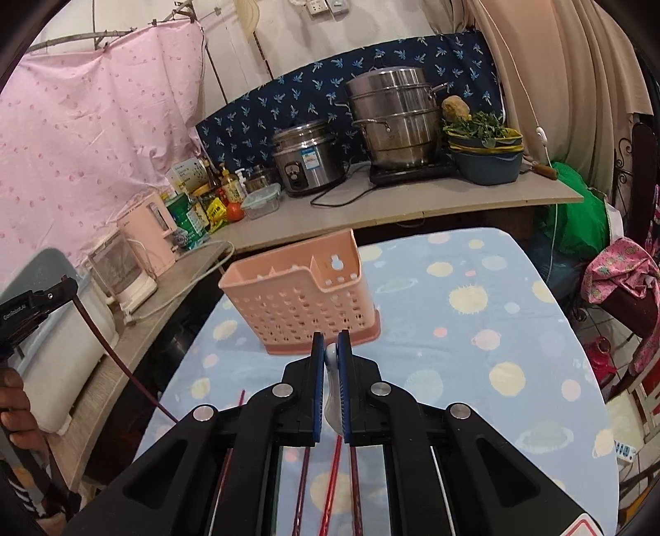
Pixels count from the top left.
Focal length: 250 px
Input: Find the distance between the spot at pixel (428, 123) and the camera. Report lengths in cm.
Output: 62.5 centimetres
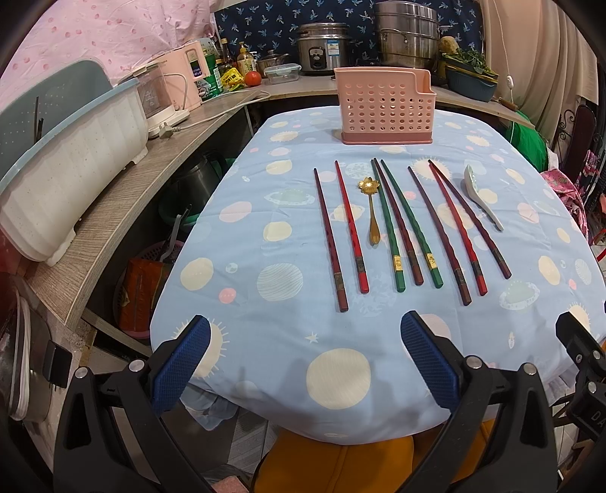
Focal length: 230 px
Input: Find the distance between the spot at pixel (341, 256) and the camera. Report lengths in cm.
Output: 24.4 centimetres
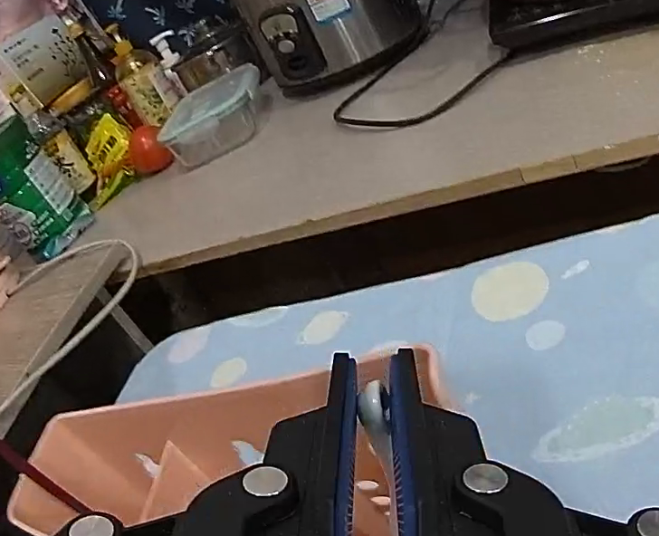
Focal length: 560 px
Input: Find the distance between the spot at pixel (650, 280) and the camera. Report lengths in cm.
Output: 30.9 centimetres
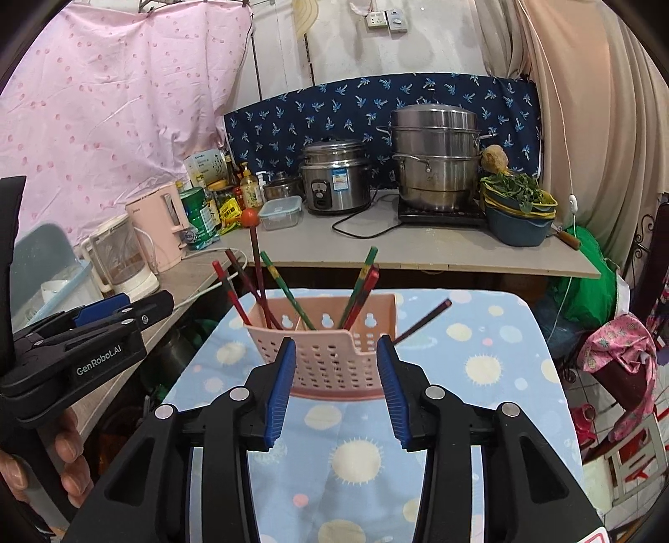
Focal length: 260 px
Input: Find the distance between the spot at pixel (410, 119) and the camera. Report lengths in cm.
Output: 60.6 centimetres
